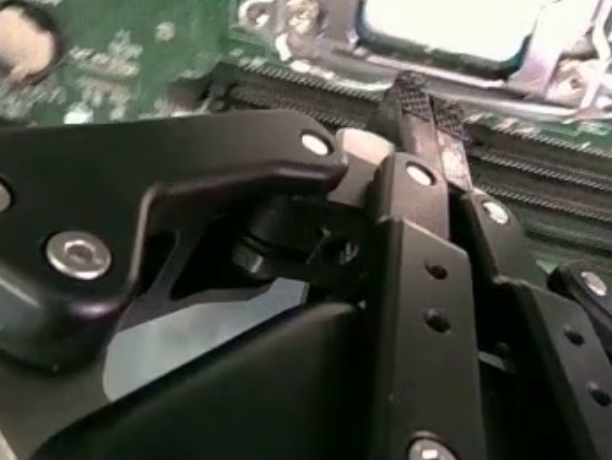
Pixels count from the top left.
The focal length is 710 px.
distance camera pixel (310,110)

It's 19.3 cm away.

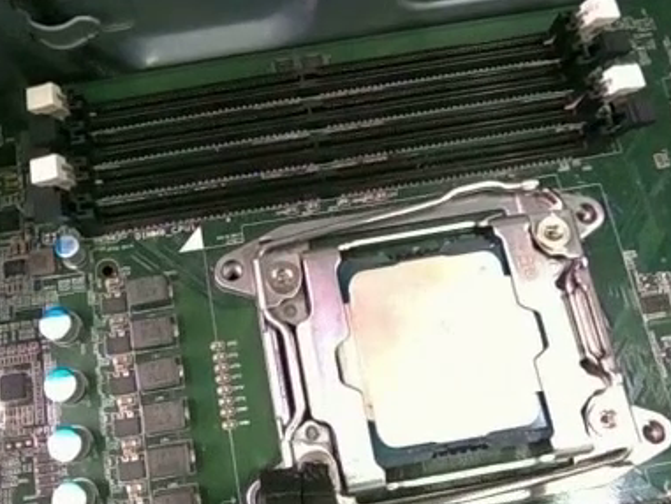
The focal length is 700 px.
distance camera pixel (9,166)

It's 18.3 cm away.

